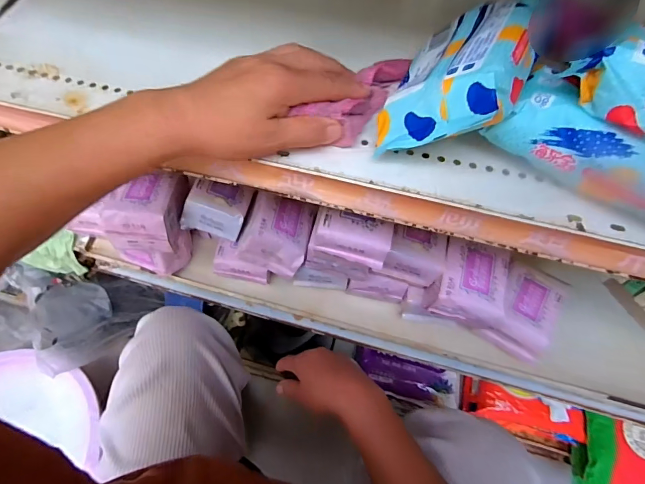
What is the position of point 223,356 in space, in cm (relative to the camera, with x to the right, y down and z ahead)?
(-13.5, 15.6, 52.3)

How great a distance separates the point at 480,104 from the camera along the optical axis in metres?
0.24

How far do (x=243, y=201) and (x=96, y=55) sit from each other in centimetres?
21.8

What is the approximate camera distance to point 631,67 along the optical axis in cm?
24.4

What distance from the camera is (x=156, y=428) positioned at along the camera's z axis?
0.45 meters

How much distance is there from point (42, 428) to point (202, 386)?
0.58 m

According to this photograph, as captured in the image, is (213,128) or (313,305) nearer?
(213,128)

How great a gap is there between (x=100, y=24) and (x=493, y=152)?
1.339 ft

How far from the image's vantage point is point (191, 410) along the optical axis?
47.9 centimetres

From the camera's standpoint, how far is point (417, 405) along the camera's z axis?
2.439ft

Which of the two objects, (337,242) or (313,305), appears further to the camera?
(313,305)

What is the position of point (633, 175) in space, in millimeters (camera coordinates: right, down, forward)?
(204, -43, 263)

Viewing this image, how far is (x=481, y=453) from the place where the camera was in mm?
409

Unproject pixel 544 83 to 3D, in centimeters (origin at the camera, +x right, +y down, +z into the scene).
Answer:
(16.2, -11.6, 29.1)

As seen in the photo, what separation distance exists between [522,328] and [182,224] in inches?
17.76

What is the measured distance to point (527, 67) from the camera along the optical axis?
0.27 m

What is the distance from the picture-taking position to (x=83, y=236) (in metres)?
0.60

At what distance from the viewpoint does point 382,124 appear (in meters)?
0.30

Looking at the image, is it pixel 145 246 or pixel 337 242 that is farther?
pixel 145 246

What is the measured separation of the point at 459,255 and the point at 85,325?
26.15 inches

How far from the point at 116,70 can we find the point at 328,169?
0.764 ft

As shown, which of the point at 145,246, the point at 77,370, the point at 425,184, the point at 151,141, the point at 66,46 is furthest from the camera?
the point at 77,370

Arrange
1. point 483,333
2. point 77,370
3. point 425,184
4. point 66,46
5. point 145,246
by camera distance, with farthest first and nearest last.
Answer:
point 77,370, point 483,333, point 145,246, point 66,46, point 425,184
